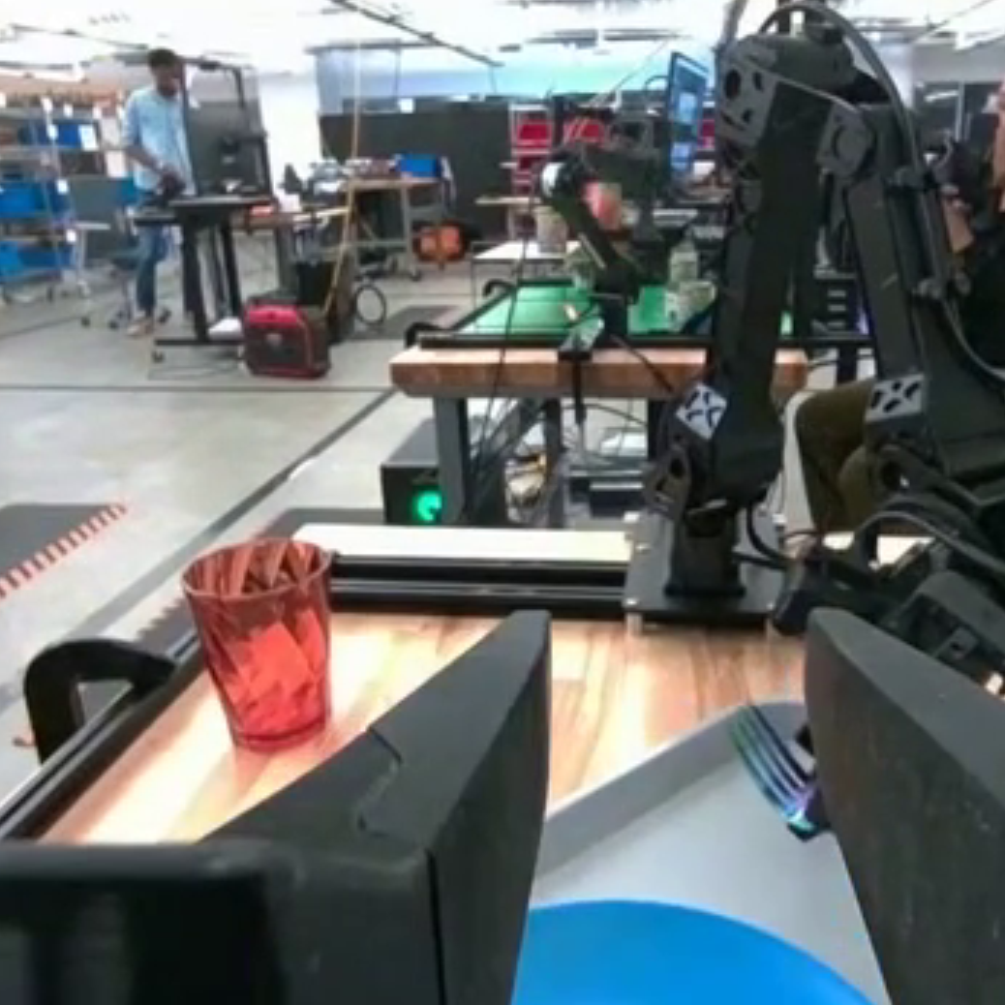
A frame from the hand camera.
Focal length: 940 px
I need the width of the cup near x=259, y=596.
In reality, the cup near x=259, y=596 is 3.0 inches wide.

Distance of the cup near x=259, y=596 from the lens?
The camera sees the cup near x=259, y=596 at a depth of 22.4 inches.

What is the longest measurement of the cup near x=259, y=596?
The estimate for the length of the cup near x=259, y=596 is 5.3 inches.

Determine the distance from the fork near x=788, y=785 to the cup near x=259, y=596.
A straight line from the fork near x=788, y=785 to the cup near x=259, y=596 would be 13.0 inches long.

